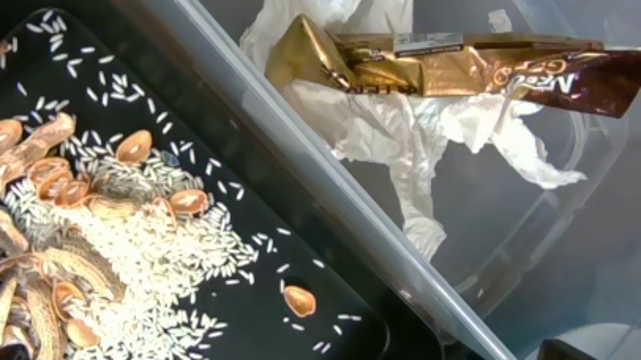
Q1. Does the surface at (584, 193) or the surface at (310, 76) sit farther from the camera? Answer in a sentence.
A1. The surface at (584, 193) is further.

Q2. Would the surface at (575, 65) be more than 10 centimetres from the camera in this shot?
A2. Yes

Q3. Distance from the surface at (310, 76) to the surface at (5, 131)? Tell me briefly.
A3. About 13.9 centimetres.

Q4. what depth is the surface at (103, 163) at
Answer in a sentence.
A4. The surface at (103, 163) sits about 23.5 centimetres away.

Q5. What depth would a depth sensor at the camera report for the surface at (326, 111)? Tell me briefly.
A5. About 24.6 centimetres from the camera.

